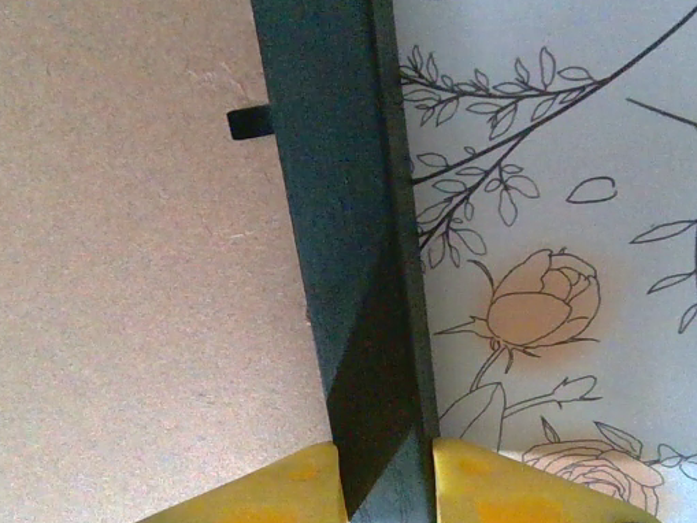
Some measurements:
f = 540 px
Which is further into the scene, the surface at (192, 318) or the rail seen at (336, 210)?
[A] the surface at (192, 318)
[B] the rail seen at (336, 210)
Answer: A
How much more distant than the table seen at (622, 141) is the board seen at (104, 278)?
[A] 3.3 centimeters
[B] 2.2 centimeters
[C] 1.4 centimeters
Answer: A
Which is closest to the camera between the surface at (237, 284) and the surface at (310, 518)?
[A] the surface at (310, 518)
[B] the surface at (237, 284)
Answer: A
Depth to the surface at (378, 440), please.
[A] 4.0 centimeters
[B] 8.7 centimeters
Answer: B
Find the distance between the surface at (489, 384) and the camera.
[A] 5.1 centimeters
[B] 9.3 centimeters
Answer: B
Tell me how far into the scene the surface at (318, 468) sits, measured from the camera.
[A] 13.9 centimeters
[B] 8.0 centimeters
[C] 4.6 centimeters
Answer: B
